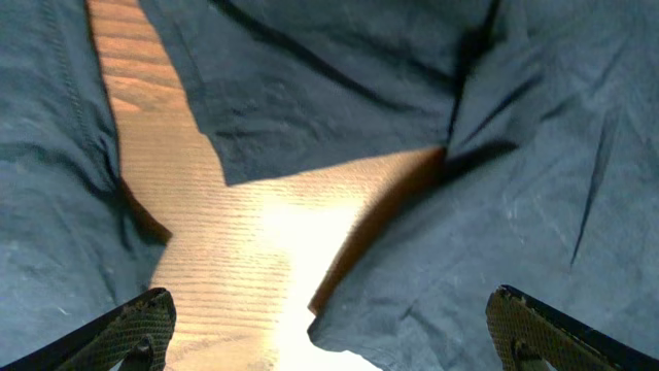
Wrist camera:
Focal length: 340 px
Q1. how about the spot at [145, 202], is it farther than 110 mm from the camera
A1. yes

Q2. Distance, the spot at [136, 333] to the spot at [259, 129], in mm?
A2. 170 mm

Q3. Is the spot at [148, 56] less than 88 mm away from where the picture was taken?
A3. no

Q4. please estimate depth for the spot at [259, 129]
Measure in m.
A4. 0.230 m

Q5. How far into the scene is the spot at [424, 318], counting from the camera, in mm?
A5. 272 mm

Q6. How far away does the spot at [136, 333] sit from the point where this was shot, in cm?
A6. 7.7 cm

